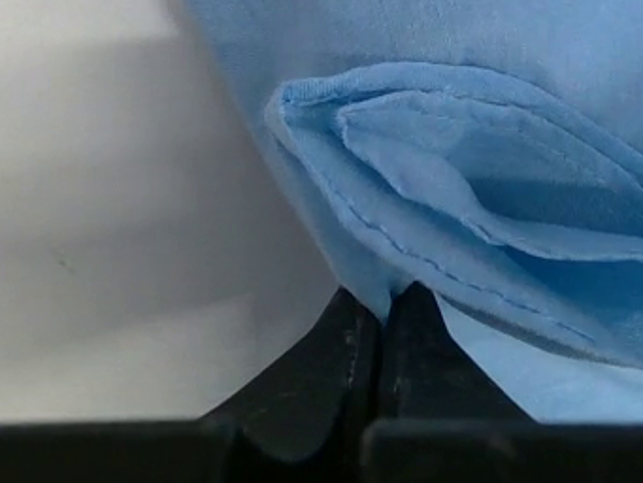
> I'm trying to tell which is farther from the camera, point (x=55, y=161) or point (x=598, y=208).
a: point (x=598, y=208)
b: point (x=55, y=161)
a
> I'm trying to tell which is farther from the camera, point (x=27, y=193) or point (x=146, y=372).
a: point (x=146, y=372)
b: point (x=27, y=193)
a
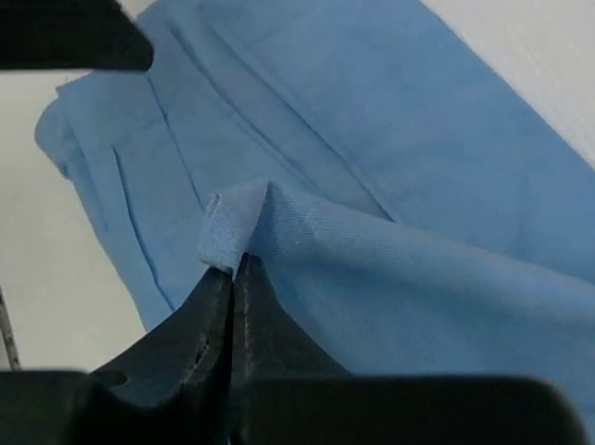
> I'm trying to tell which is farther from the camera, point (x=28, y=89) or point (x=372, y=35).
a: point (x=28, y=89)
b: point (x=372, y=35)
a
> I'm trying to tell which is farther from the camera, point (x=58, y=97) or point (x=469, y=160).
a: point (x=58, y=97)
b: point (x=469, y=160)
a
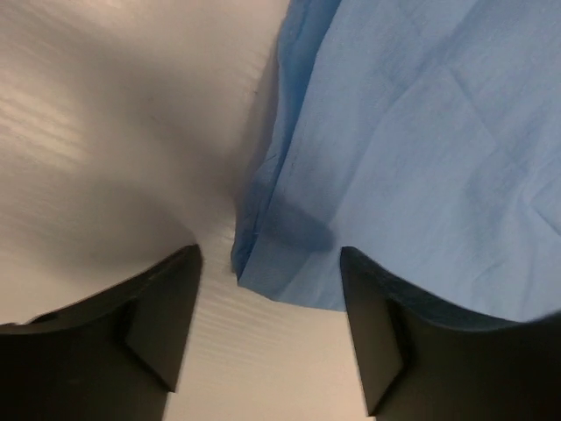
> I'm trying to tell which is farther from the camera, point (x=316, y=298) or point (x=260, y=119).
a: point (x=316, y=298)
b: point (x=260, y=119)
a
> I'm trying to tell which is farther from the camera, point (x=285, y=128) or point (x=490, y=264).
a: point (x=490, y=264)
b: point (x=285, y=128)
a
